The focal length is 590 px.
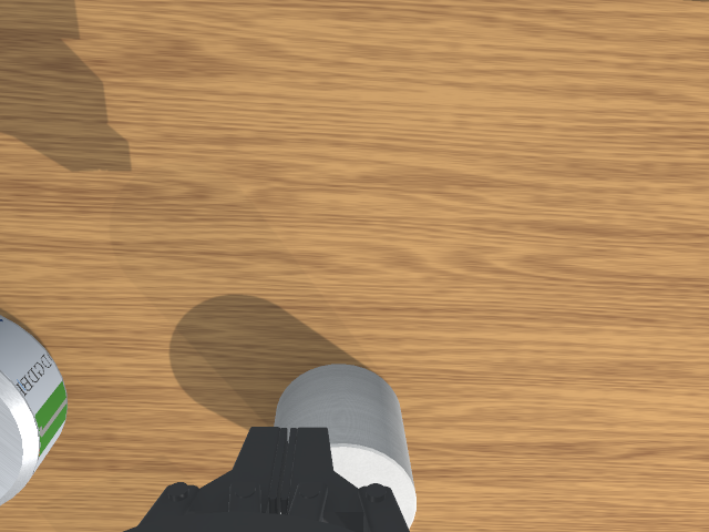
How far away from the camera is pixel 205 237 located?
0.773 ft

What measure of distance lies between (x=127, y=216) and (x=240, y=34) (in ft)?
0.270

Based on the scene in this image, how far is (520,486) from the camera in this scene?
286 millimetres

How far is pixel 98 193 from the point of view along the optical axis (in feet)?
0.747

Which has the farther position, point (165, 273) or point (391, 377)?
point (391, 377)

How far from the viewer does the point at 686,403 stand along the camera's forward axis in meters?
0.272

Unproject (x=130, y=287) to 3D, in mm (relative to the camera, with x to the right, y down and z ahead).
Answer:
(-92, 9, 242)

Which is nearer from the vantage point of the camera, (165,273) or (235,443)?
(165,273)

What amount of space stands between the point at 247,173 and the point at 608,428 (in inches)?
7.90

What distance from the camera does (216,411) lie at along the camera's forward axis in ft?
0.871

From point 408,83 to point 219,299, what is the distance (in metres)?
0.114

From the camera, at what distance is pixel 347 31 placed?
0.210 meters

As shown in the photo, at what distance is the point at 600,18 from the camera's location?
211 millimetres

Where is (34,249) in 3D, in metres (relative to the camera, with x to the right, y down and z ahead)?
(-0.127, -0.006, 0.235)

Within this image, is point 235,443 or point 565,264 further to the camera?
point 235,443

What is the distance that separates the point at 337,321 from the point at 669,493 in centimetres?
18.9

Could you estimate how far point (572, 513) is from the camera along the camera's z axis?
294 millimetres
